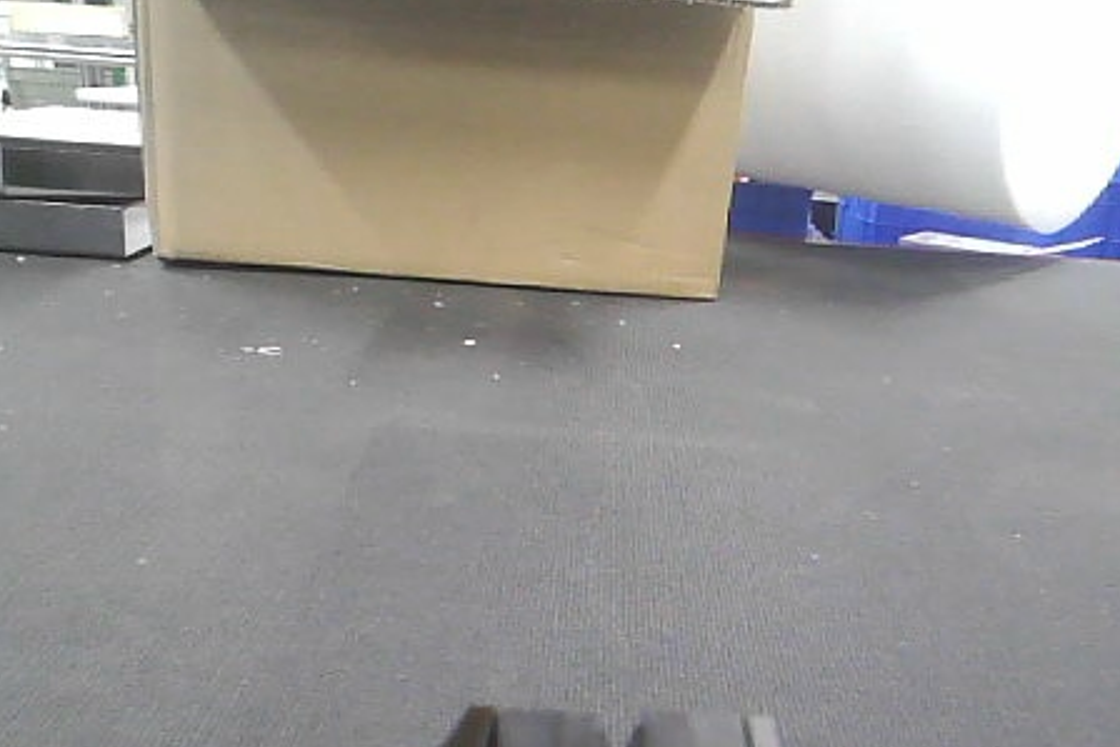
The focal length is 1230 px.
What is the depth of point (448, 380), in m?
0.727
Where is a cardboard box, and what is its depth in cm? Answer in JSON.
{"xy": [506, 136], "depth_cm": 92.5}
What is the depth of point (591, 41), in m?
0.907
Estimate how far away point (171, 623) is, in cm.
42.8
